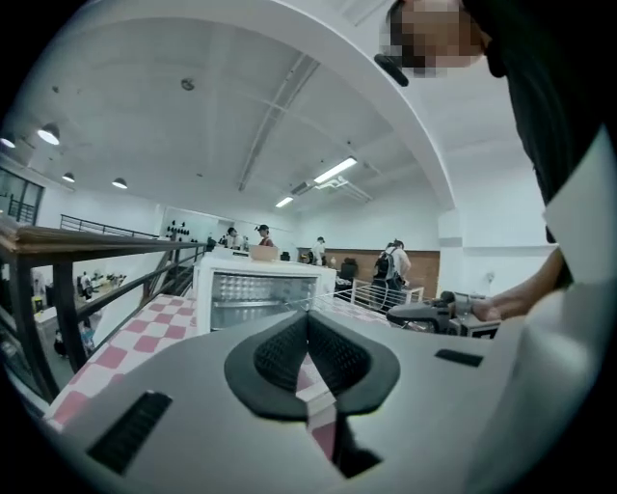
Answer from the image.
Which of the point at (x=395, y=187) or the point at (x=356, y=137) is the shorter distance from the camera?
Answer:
point at (x=356, y=137)
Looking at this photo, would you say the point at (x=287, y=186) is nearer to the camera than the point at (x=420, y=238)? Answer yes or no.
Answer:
no
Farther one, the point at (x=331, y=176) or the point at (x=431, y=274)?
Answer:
point at (x=331, y=176)
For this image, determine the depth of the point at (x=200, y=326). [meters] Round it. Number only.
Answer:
0.3
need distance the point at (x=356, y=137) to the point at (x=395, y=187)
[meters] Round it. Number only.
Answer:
1.6
